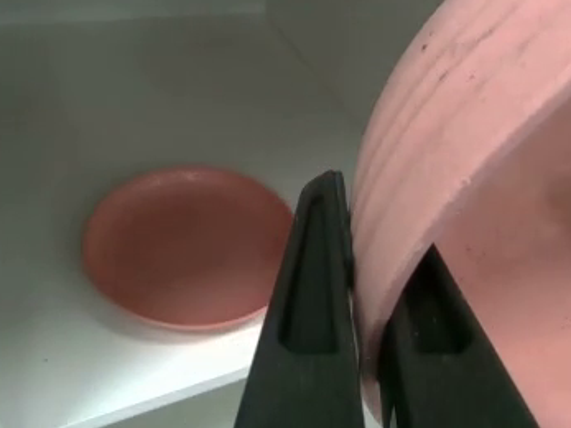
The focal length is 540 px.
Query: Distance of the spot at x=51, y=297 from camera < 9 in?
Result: No
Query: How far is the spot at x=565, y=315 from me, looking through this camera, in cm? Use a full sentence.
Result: The camera sees the spot at x=565, y=315 at a depth of 15.7 cm.
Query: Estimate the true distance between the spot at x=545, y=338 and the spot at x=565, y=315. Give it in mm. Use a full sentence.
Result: The actual distance between the spot at x=545, y=338 and the spot at x=565, y=315 is close to 9 mm.
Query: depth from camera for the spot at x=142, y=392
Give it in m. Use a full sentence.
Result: The distance between the lens and the spot at x=142, y=392 is 0.359 m.
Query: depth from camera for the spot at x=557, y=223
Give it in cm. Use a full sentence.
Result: Seen from the camera, the spot at x=557, y=223 lies at a depth of 15.1 cm.
